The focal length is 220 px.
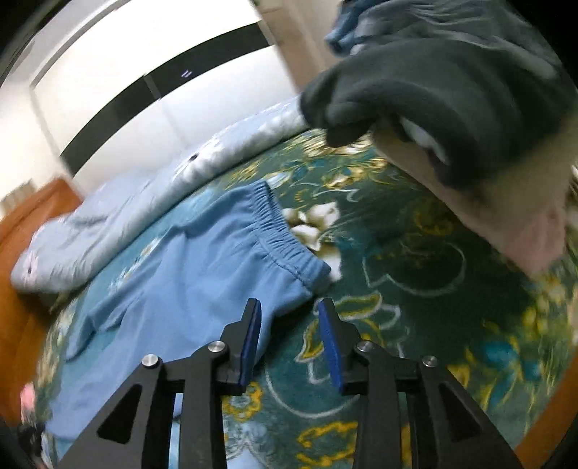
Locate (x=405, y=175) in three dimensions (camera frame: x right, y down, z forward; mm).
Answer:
(135, -84, 220)

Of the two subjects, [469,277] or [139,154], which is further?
[139,154]

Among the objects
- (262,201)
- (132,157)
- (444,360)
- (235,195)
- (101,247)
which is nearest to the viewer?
(444,360)

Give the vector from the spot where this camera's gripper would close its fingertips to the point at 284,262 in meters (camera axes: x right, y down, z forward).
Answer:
(-0.005, -0.025, 0.060)

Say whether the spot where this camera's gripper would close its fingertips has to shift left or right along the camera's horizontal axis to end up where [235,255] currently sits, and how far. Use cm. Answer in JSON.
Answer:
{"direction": "left", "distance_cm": 5.9}

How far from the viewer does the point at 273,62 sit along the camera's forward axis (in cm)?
132.3

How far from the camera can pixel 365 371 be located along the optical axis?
0.067 metres

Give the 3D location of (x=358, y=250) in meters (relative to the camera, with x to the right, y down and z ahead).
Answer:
(0.060, 0.001, 0.183)

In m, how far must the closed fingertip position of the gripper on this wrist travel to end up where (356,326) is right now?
0.049

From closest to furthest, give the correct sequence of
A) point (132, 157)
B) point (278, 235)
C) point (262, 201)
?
point (278, 235), point (262, 201), point (132, 157)

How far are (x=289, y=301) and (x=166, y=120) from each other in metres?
1.810

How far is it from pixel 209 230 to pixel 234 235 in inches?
2.63

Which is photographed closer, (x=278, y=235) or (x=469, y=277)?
(x=469, y=277)

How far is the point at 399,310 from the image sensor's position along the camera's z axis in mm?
132

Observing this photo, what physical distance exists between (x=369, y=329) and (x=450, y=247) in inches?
3.58

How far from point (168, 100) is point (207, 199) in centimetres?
147.6

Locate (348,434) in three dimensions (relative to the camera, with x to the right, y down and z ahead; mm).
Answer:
(36, 110, 93)

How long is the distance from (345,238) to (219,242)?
16.1 centimetres

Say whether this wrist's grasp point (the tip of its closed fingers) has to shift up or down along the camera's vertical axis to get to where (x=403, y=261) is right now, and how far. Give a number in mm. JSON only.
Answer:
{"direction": "up", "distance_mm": 27}

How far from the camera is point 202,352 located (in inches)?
2.82

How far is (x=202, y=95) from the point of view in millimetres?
1311

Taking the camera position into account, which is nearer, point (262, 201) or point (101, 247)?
point (262, 201)

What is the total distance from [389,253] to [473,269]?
0.072 meters

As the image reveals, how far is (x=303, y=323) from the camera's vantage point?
16.2cm

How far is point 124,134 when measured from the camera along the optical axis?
3.980 feet

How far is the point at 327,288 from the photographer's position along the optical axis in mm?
172

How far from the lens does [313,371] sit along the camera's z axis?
0.133 metres
